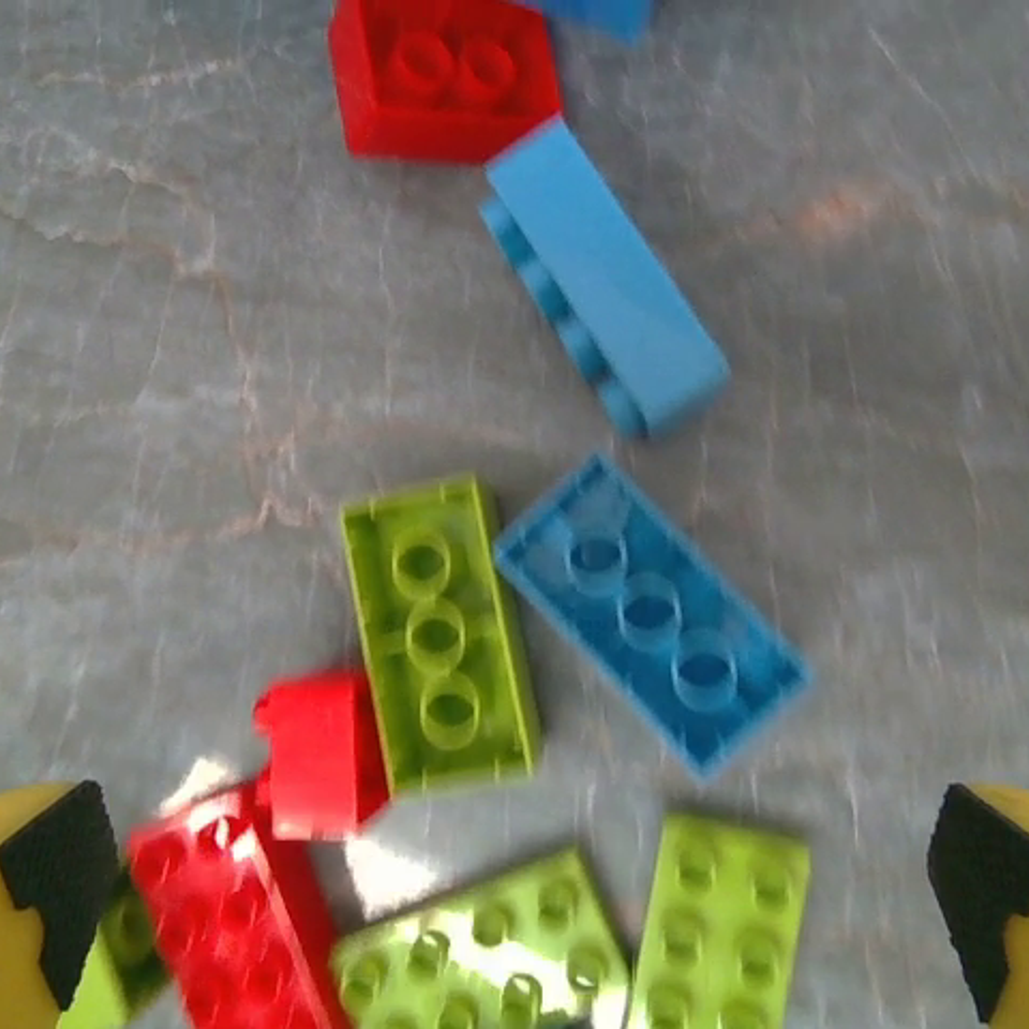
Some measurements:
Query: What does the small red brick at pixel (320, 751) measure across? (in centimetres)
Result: Looks like 2.4 cm.
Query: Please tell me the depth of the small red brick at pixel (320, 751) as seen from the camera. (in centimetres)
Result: 17.4 cm from the camera.
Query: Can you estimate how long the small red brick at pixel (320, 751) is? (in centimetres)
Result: 3.4 cm.
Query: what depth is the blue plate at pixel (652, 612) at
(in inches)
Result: The blue plate at pixel (652, 612) sits about 6.9 in away.
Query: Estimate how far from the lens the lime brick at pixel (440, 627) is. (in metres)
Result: Looks like 0.184 m.
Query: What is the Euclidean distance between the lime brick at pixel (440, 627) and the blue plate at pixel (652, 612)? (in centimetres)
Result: The distance is about 4.6 cm.
